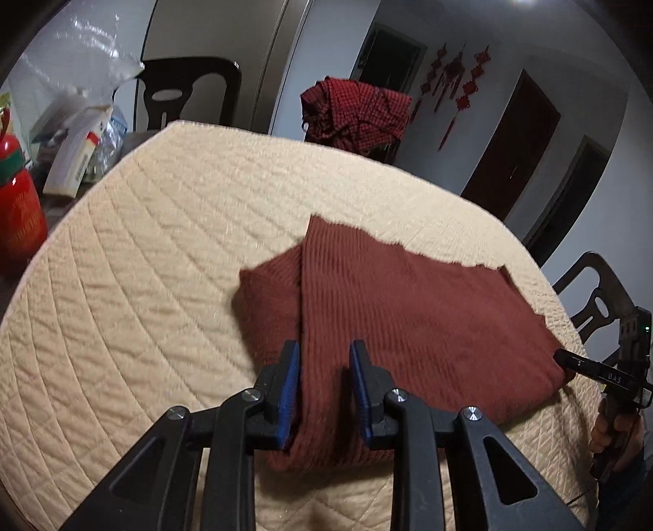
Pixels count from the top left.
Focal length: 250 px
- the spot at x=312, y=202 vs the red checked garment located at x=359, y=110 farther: The red checked garment located at x=359, y=110.
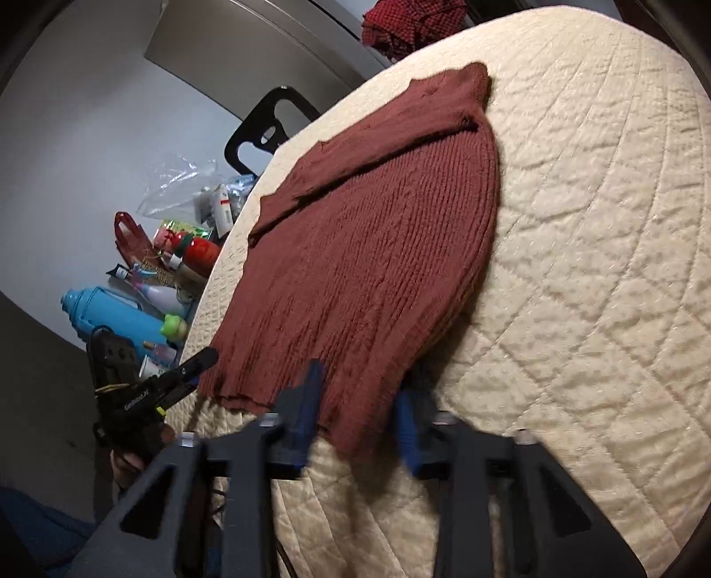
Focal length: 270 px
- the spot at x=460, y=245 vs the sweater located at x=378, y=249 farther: The sweater located at x=378, y=249.
